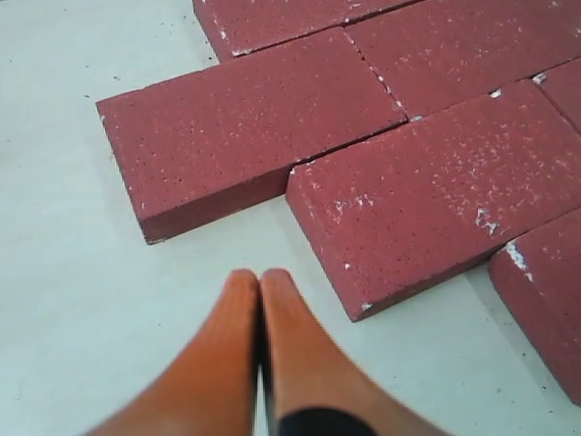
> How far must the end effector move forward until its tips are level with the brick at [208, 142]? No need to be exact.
11 inches.
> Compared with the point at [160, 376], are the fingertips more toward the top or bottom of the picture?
Top.
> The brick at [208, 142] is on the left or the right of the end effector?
Left.
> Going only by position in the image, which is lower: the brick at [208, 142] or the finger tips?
The finger tips.
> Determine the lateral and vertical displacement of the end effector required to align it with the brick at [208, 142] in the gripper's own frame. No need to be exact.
2 inches to the left, 2 inches down.
